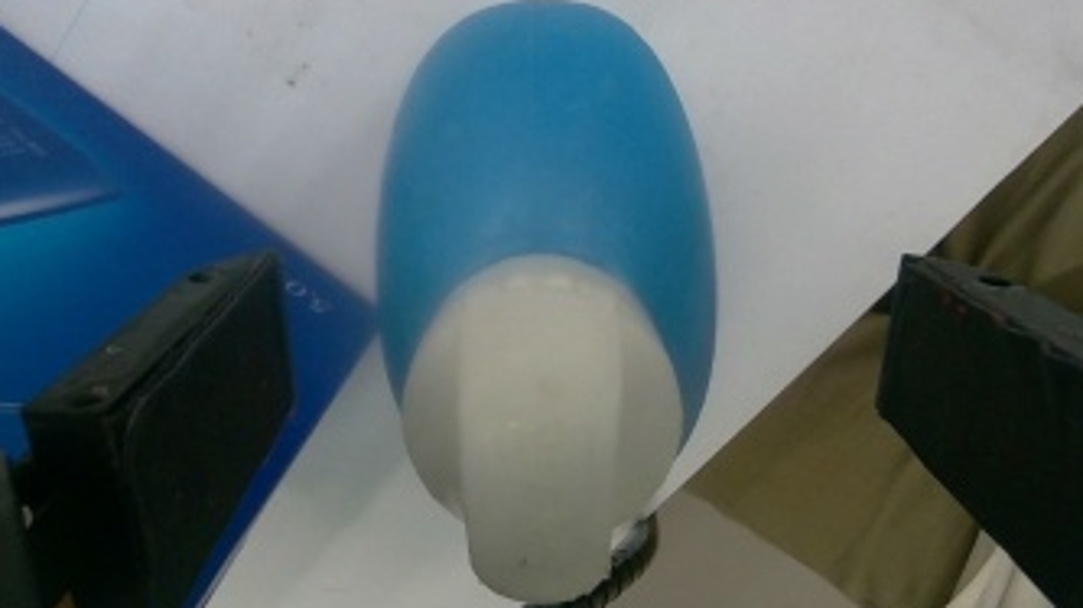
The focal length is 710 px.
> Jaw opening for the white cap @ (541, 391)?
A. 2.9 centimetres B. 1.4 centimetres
A. 2.9 centimetres
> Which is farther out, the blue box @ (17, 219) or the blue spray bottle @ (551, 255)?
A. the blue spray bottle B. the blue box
B. the blue box
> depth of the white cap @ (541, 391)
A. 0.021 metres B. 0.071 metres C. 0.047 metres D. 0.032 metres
B. 0.071 metres
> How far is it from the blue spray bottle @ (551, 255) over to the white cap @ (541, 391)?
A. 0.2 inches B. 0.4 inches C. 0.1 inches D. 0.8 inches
D. 0.8 inches
